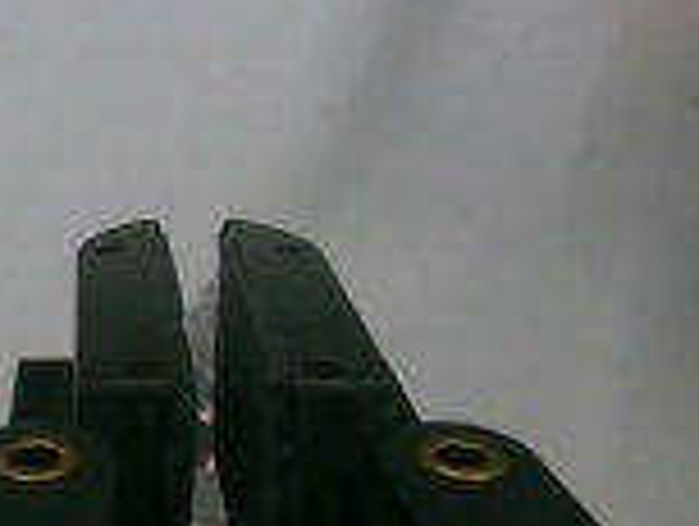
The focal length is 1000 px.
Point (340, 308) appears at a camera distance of 0.10 m.
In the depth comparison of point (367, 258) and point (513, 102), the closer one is point (367, 258).
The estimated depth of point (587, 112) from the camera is 0.23 m.
